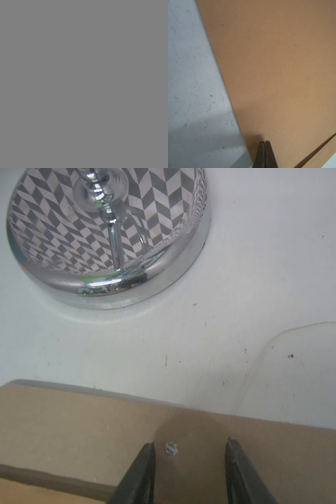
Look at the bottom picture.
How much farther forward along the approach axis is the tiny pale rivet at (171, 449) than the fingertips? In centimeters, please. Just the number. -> 0.7
